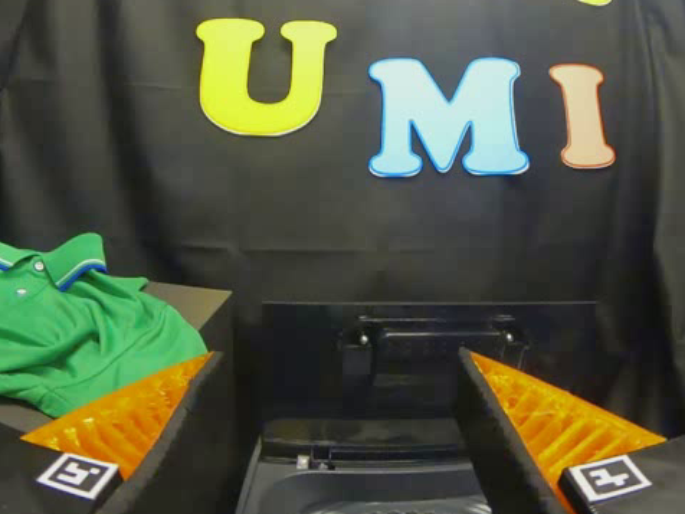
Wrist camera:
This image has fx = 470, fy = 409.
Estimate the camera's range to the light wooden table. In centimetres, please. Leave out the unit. Not in the image
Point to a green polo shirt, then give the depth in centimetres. (5, 328), 27.1 cm
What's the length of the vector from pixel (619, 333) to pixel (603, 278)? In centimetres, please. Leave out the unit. 17.9
